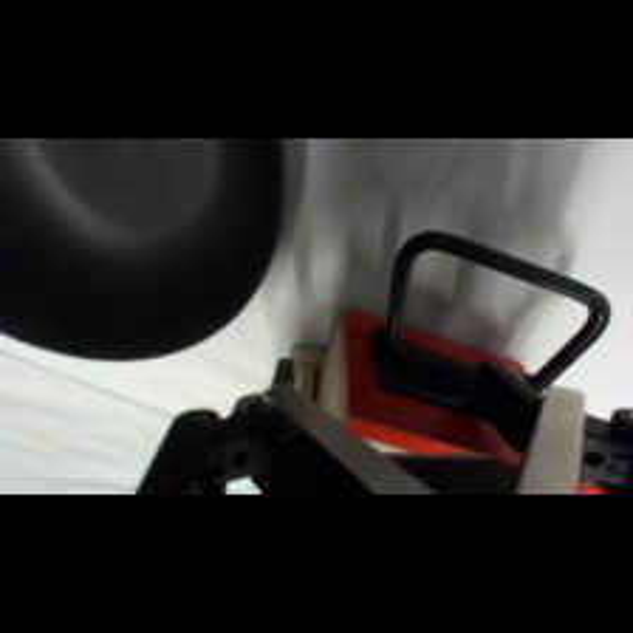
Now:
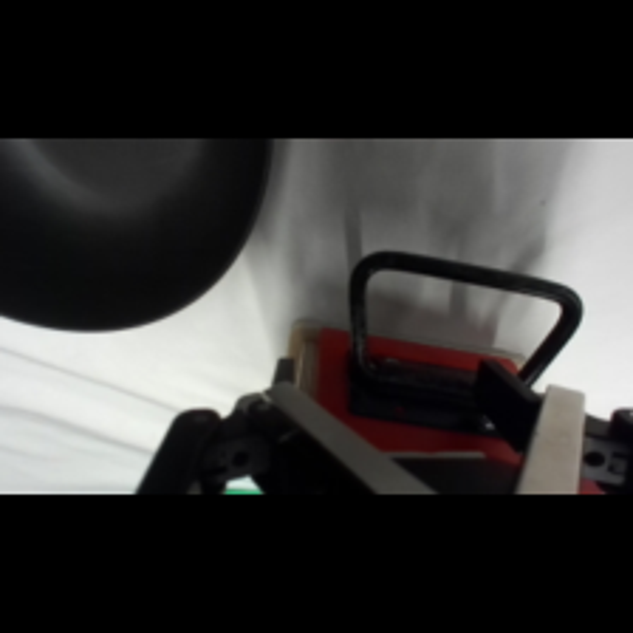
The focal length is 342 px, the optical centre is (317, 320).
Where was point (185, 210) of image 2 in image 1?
[194, 250]
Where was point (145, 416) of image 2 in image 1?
[140, 422]
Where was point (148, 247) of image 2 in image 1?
[158, 281]
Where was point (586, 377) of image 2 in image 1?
hidden
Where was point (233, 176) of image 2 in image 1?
[242, 230]
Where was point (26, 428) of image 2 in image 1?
[24, 425]
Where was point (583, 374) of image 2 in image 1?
hidden
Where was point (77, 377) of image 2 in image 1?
[78, 383]
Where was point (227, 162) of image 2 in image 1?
[237, 215]
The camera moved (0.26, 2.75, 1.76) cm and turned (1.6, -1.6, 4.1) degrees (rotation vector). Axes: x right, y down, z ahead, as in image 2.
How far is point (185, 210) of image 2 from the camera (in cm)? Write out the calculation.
In image 1: (194, 250)
Lens distortion: small
With the camera's turn undone = (194, 250) rotated by (-1.6, 1.6, -4.1) degrees = (201, 269)
Shift in y = 269 - 210 = 59 px
Pixels from centre = 269 - 320 = -51 px
Depth = (focal length * move down - pixels from centre * move ahead) / shift = (342 * 2.75 - (-51) * 1.76) / 59 = (940.5 - (-89.76)) / 59 = 1030.26 / 59 = 17.5 cm
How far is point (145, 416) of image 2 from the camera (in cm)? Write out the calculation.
In image 1: (140, 422)
Lens distortion: small
With the camera's turn undone = (140, 422) rotated by (-1.6, 1.6, -4.1) degrees = (158, 443)
Shift in y = 443 - 416 = 27 px
Pixels from centre = 443 - 320 = 123 px
Depth = (focal length * move down - pixels from centre * move ahead) / shift = (342 * 2.75 - 123 * 1.76) / 27 = (940.5 - 216.48) / 27 = 724.02 / 27 = 26.8 cm
